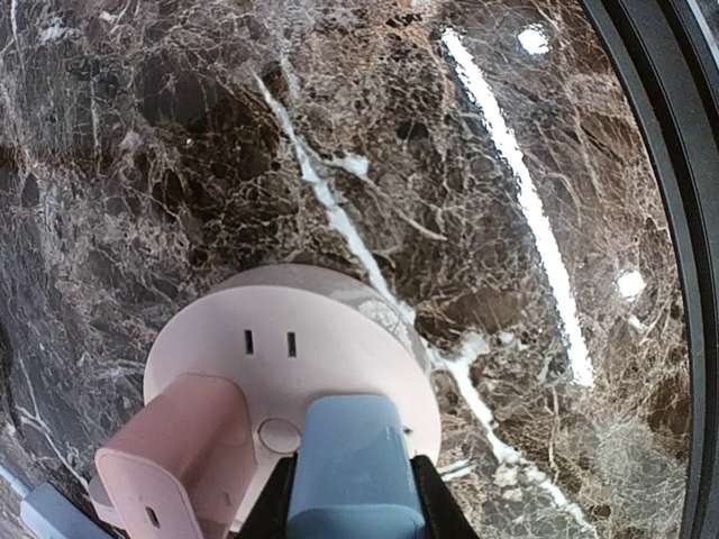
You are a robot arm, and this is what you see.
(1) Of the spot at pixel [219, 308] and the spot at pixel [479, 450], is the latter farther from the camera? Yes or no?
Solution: yes
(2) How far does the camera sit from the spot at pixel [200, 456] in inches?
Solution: 3.1
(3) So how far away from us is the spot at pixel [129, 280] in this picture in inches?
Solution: 5.5
